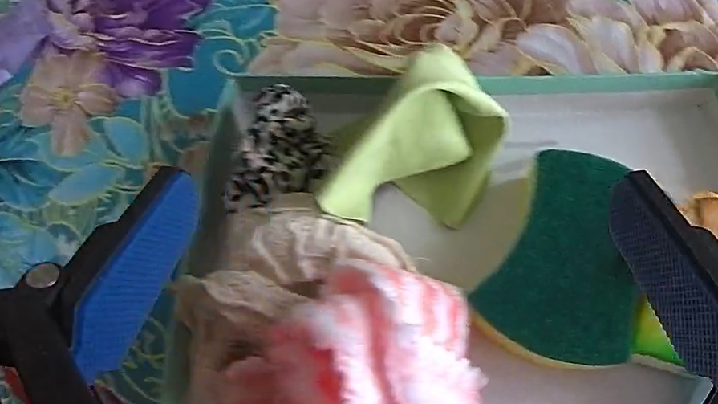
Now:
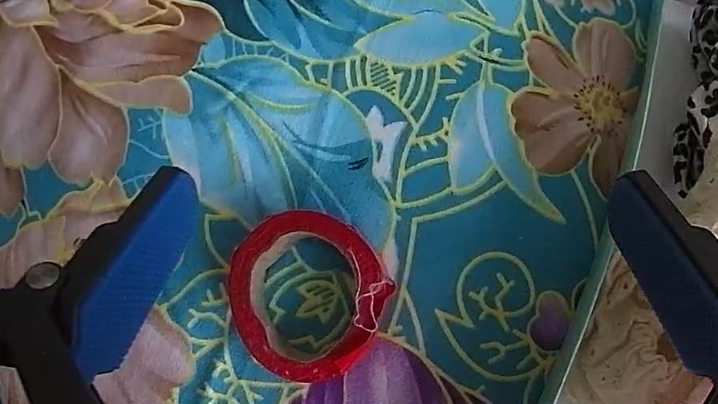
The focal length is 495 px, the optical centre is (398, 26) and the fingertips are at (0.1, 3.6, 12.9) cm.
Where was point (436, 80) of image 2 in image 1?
[94, 209]
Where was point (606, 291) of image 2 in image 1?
[191, 331]
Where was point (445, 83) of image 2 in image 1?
[99, 210]
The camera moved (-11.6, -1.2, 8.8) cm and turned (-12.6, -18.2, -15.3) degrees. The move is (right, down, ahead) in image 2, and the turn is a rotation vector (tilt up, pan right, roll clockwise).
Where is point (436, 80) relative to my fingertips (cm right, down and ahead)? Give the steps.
Match in image 1: (94, 209)
Lens distortion: too large to triangulate
Depth ≈ 18.6 cm
Right of the camera = (x − centre x) × depth / focal length = (436 − 398) × 18.6 / 495 = 1.4 cm
Down from the camera = (y − centre y) × depth / focal length = (80 − 26) × 18.6 / 495 = 2.0 cm
Offset = (right, down, depth) − fingertips = (1.4, 2.0, 18.6) − (0.1, 3.6, 12.9) = (1.3, -1.6, 5.7) cm
Between the fingers? no
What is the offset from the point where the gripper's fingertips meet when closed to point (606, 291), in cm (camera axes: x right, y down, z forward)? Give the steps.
Match in image 1: (191, 331)
Lens distortion: too large to triangulate
Depth ≈ 12.3 cm
Right of the camera ≈ 6.2 cm
Down from the camera ≈ 7.9 cm
Offset = (right, down, depth) − fingertips = (6.2, 7.9, 12.3) − (0.1, 3.6, 12.9) = (6.1, 4.3, -0.6) cm
Between the fingers? no
